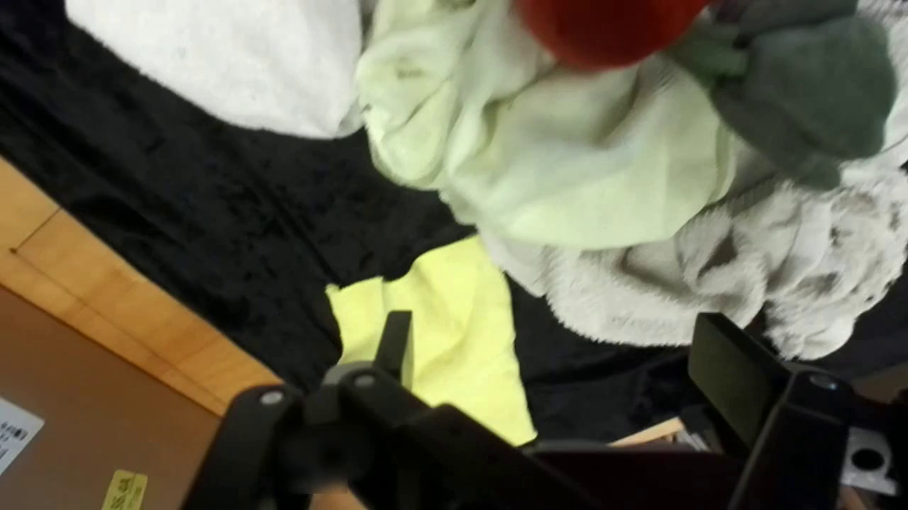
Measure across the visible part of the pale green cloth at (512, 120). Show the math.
Actual size ≈ 20.8 cm
Edges: (359, 64), (719, 197)
Size in pixels = √((719 − 359)² + (197 − 64)²) = 384 px
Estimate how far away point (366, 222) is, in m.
0.368
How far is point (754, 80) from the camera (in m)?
0.224
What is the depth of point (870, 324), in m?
0.384
